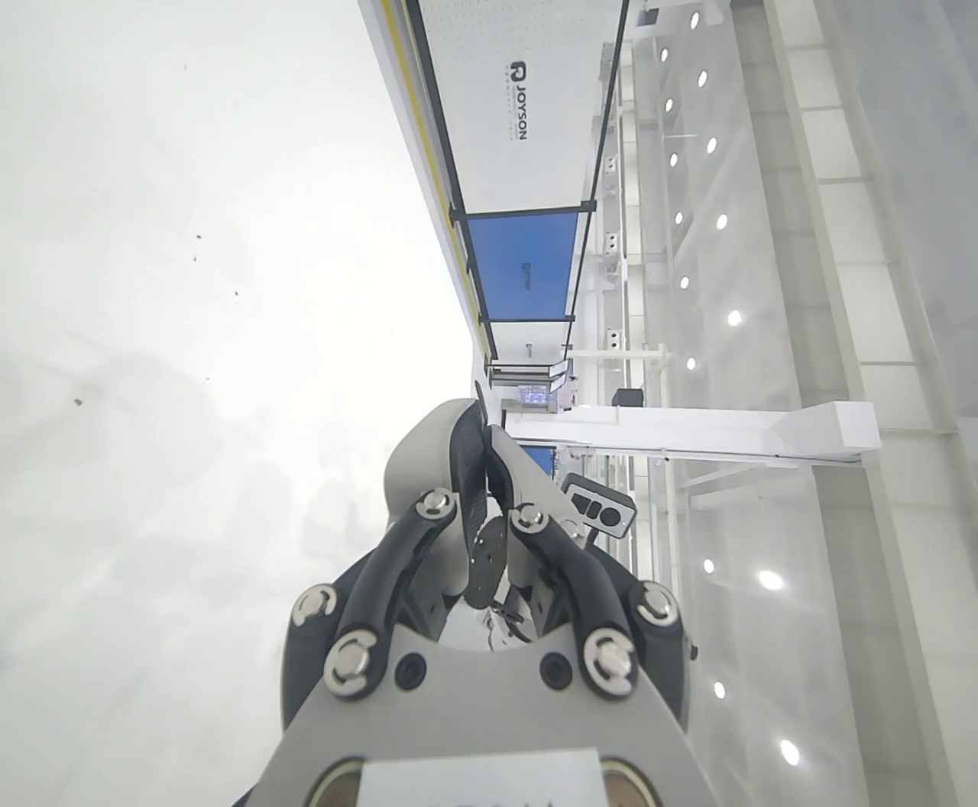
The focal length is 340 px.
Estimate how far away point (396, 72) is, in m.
1.381
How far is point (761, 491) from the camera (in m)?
3.770
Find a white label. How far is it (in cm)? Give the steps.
Position in the image: (545, 777)
Edges: (361, 777), (601, 777)
Size in the image = 601 − 361 = 240 px
Real size ≈ 3.4 cm
Distance = focal length × real size / size in the image = 340 × 3.4 / 240 = 4.8 cm
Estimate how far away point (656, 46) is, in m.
4.986
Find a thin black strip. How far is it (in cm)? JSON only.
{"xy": [620, 37], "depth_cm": 141.6}
